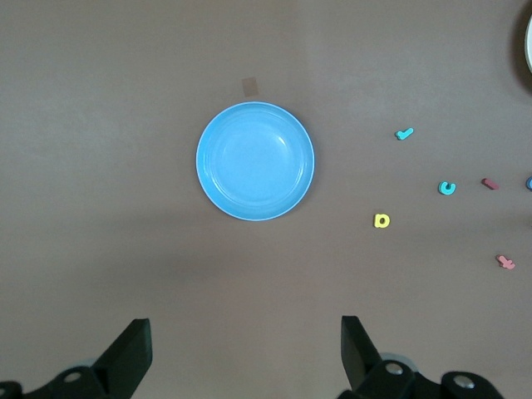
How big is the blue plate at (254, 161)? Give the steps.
Real span ≈ 20.0 cm
Edge pixels: (255, 101), (255, 221)
Span in the image = 221 − 101 = 120 px
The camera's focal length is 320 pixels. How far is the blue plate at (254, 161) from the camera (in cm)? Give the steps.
Depth = focal length × real span / span in the image = 320 × 20.0 / 120 = 53.3 cm
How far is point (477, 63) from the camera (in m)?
0.528
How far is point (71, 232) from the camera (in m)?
0.586
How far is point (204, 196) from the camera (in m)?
0.571
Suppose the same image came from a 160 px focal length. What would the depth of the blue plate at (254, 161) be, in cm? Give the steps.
Depth = focal length × real span / span in the image = 160 × 20.0 / 120 = 26.7 cm
